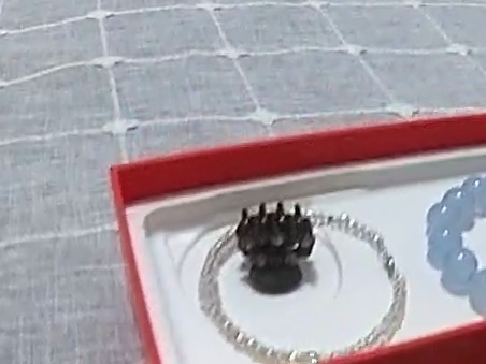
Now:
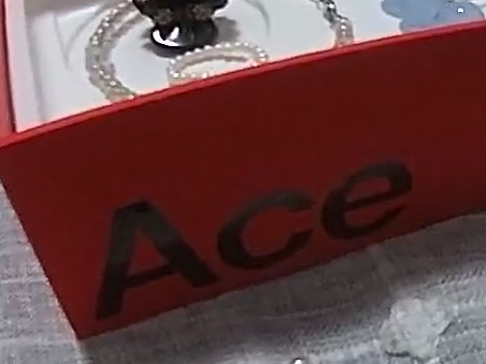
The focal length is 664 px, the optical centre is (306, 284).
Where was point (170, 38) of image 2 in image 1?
[266, 279]
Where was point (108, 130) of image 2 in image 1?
out of view
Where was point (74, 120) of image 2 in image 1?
out of view
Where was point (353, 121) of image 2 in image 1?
out of view
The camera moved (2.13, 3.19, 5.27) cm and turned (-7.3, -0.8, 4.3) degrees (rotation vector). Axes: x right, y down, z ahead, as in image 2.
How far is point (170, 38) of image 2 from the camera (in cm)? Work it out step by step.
Match in image 1: (266, 279)
Lens distortion: too large to triangulate
Depth by eye ≈ 14.6 cm
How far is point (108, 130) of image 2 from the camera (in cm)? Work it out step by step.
Match in image 1: out of view, so can't triangulate
Depth by eye ≈ 10.0 cm
